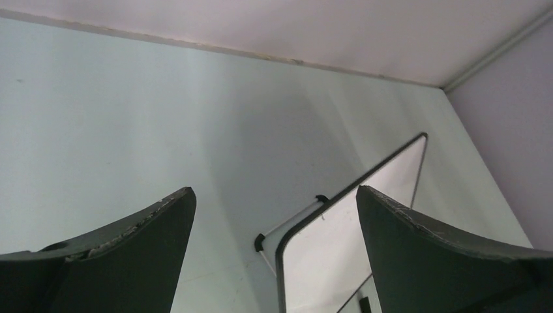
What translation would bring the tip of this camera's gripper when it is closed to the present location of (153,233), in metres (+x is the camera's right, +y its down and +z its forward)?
(-0.043, 0.008, -0.050)

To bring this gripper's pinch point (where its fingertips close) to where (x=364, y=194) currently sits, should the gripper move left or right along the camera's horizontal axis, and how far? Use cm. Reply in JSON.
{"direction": "right", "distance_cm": 4.3}

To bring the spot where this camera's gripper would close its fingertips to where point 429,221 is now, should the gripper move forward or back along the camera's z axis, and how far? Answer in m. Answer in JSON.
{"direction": "back", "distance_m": 0.055}

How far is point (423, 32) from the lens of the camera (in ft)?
2.164

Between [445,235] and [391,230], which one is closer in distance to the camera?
[445,235]

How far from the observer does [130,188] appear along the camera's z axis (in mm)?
369

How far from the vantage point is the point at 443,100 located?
85.1cm

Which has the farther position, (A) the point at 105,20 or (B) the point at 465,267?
(A) the point at 105,20

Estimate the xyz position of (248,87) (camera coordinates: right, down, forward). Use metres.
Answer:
(-0.057, -0.133, 0.539)

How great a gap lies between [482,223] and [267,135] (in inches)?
21.91

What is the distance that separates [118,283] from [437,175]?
2.363ft

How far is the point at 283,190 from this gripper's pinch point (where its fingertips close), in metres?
0.318

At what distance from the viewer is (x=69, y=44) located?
0.428 m

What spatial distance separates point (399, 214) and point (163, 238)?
8.8 cm

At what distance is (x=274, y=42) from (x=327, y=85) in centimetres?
15.4

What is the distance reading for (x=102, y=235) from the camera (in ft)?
0.272

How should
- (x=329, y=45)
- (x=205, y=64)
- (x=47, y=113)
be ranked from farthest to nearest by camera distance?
(x=329, y=45), (x=205, y=64), (x=47, y=113)

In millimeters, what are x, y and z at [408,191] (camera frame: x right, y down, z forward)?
(200, 53, 430)

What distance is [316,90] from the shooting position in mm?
618

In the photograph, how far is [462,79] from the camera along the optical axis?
85.5 cm

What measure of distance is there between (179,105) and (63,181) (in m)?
0.192

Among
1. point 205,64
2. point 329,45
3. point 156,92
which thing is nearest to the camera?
point 156,92

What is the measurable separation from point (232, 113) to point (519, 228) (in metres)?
0.764

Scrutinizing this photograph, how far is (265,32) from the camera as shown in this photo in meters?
0.558

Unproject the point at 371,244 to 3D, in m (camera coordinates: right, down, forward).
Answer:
(0.042, 0.040, 0.126)

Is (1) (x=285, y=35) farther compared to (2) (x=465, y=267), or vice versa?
(1) (x=285, y=35)

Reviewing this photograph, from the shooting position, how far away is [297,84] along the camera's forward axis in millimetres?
603
